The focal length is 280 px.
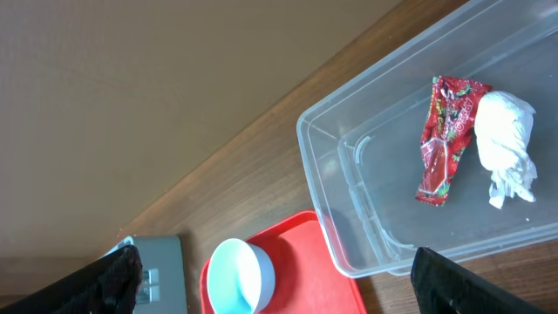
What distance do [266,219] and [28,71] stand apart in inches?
14.89

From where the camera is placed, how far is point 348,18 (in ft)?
1.299

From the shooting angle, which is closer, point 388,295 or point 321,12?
point 388,295

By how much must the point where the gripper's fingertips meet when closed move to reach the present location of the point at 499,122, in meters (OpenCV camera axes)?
(0.204, -0.066, 0.162)

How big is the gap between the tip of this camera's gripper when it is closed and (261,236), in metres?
0.369

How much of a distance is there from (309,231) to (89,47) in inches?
14.56

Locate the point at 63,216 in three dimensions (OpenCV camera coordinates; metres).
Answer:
(-0.522, 0.148, 0.686)

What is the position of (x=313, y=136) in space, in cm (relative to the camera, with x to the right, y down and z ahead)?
(4.4, -2.3, 33.3)

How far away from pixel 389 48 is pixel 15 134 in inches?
22.42

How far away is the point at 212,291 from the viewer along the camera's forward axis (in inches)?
17.71

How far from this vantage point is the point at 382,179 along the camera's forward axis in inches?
13.89

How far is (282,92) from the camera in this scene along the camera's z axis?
0.494 meters

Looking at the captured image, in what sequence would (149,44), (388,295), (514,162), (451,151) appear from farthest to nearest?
(149,44) > (388,295) > (451,151) > (514,162)

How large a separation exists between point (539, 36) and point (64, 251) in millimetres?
1182

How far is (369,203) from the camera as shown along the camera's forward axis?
1.166 ft

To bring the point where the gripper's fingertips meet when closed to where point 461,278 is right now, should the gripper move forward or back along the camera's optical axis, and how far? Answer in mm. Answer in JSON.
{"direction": "back", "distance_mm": 24}

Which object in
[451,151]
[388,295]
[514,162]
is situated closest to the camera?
[514,162]

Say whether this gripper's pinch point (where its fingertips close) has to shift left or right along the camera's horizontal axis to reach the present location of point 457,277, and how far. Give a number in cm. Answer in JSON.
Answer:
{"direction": "right", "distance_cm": 4.7}

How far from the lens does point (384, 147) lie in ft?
1.179

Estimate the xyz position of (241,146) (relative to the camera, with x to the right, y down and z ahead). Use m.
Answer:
(-0.069, -0.020, 0.552)

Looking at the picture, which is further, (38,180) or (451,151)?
(38,180)

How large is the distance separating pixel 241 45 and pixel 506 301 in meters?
0.392

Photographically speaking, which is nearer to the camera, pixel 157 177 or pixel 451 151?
pixel 451 151

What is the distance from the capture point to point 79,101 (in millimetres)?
407

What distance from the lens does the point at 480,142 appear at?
272 millimetres

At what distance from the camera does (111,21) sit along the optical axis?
0.321 metres

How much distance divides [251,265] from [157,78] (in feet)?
1.054
